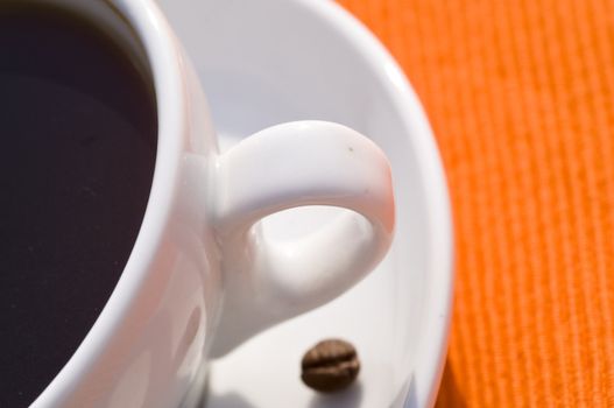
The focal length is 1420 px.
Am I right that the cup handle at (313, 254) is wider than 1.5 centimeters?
Yes.
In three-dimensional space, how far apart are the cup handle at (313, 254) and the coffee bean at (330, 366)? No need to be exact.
2 centimeters.
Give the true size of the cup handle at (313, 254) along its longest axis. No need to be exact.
4 centimeters.
